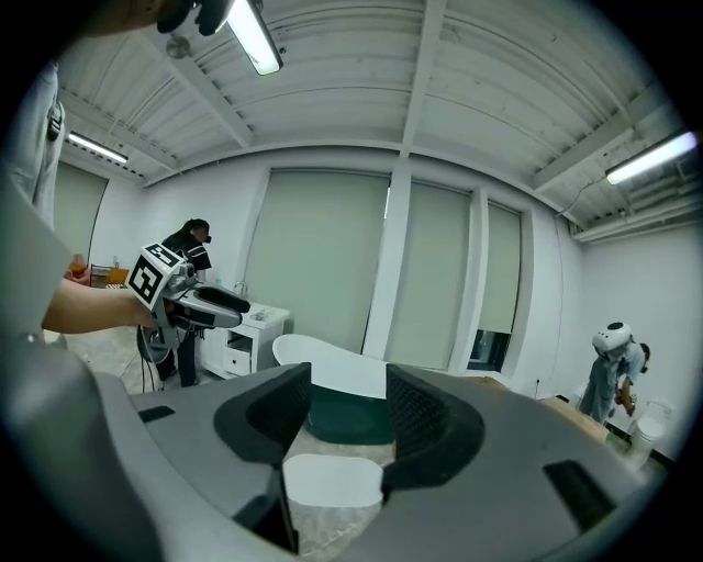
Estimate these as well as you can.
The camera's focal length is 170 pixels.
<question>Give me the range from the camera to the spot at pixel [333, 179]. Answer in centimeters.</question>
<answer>roughly 172.5 centimeters</answer>
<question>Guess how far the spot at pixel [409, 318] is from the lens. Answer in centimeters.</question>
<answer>roughly 162.0 centimeters</answer>
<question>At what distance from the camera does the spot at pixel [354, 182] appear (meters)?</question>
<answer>roughly 1.707 meters</answer>
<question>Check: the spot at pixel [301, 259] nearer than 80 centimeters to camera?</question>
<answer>no</answer>
